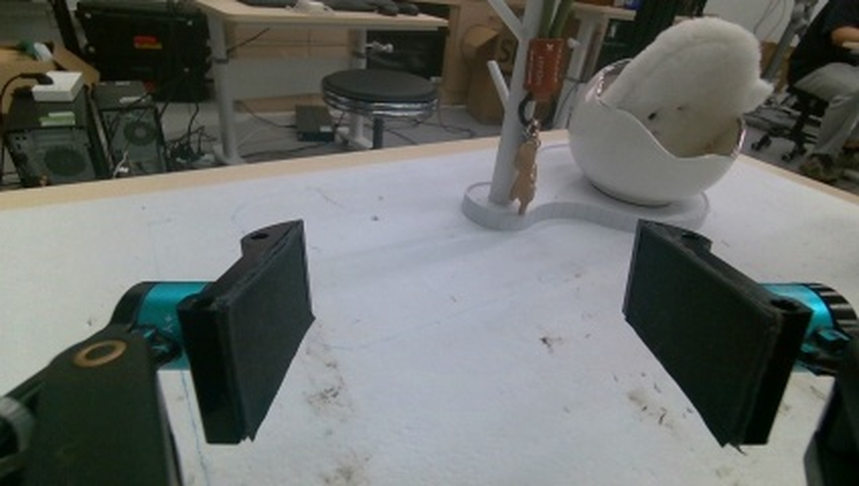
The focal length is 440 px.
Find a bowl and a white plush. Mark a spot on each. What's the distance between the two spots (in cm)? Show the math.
Bowl: pixel (649, 177), depth ~ 33.9 cm
White plush: pixel (689, 86), depth ~ 32.9 cm
Offset across the image ~ 7.2 cm
Depth offset = 33.9 - 32.9 = 1.0 cm
Straight-line distance = sqrt(offset across the image**2 + depth offset**2) = sqrt(7.2**2 + 1.0**2) = 7.3 cm
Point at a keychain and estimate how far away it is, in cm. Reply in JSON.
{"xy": [523, 189], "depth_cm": 32.6}
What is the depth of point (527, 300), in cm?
26.7
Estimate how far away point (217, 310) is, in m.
0.066
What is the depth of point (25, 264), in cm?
23.9
